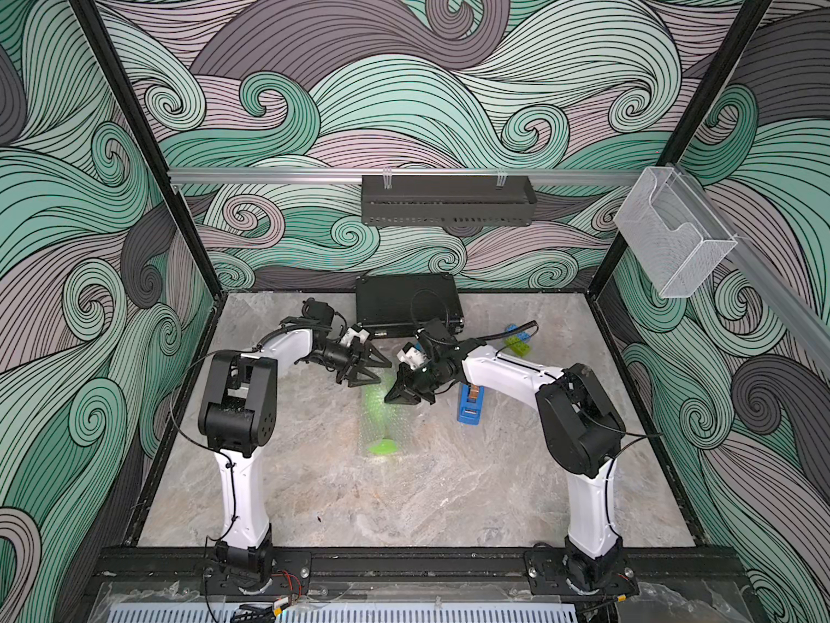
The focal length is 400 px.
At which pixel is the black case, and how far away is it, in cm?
(409, 310), 81.8 cm
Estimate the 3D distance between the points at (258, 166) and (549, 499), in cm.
101.5
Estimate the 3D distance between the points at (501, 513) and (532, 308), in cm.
61.3
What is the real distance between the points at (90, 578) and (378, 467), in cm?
57.9
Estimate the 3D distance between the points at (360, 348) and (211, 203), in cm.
58.6
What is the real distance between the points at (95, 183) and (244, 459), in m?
0.621
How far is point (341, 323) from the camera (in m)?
0.901
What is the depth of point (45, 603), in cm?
64.9
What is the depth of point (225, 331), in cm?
114.6
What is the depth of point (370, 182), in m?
0.963
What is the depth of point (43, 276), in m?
0.651
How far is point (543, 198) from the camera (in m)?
1.048
